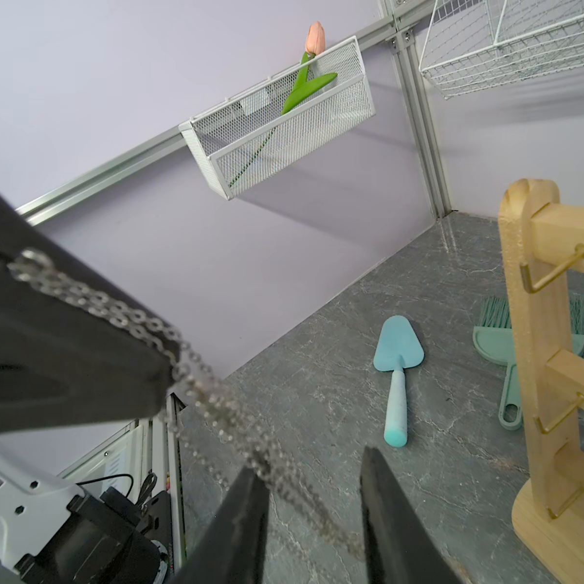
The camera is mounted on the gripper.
Q1. how far from the green brush near <492, 335> are the gripper tips right now
I need it in inches. A rough figure will do.
A1. ~17 inches.

Q2. Along the approach axis only, how far from the fingertips to the teal trowel near <398, 354>? I need it in inches. A rough figure will do.
A2. ~13 inches.

Q3. Please say if the teal trowel near <398, 354> is on the left or right of the tool.
A3. Right.

